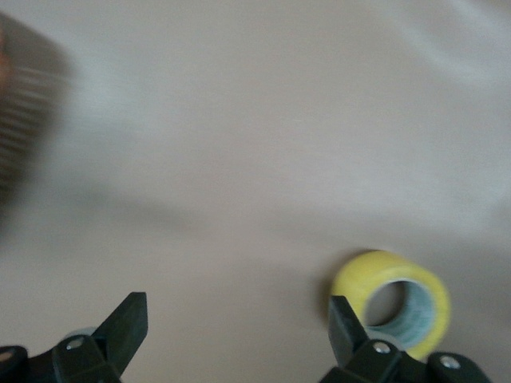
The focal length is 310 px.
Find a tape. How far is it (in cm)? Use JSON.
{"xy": [419, 326], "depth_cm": 34.4}
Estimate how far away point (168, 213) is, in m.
0.330
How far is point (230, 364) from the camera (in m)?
0.354
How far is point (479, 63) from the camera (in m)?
0.341
